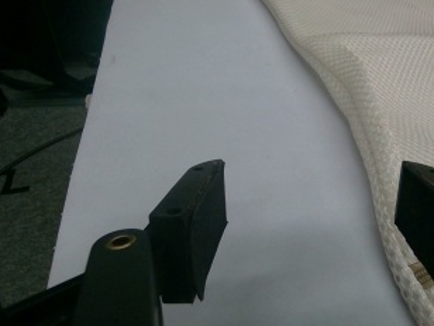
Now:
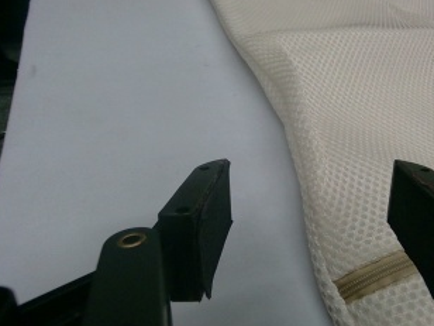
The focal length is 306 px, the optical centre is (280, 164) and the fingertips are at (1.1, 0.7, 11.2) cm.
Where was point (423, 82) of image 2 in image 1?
out of view
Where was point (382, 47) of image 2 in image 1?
out of view
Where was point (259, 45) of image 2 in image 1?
[324, 45]
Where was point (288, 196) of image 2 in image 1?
[358, 194]
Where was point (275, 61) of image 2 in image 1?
[340, 58]
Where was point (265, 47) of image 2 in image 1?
[330, 46]
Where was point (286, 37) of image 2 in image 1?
[350, 39]
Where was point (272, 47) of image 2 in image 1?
[337, 46]
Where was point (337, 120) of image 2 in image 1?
[404, 119]
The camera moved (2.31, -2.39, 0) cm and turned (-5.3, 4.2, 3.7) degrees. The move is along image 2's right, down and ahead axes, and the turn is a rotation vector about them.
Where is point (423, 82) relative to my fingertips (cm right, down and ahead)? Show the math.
Match in image 1: out of view, so can't triangulate
Depth by eye ≈ 22.9 cm
Right of the camera = (x - centre x) · depth / focal length = (423 - 280) · 22.9 / 306 = 10.7 cm
Down from the camera = (y - centre y) · depth / focal length = (82 - 164) · 22.9 / 306 = -6.1 cm
From the fingertips = (right, down, depth) - fingertips = (10.7, -6.1, 22.9) - (1.1, 0.7, 11.2) = (9.6, -6.8, 11.7) cm
Between the fingers? no
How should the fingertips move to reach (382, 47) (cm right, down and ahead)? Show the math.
Match in image 1: out of view, so can't triangulate
Depth by eye ≈ 23.9 cm
Right of the camera = (x - centre x) · depth / focal length = (382 - 280) · 23.9 / 306 = 8.0 cm
Down from the camera = (y - centre y) · depth / focal length = (47 - 164) · 23.9 / 306 = -9.1 cm
From the fingertips = (right, down, depth) - fingertips = (8.0, -9.1, 23.9) - (1.1, 0.7, 11.2) = (6.9, -9.8, 12.7) cm
Between the fingers? no
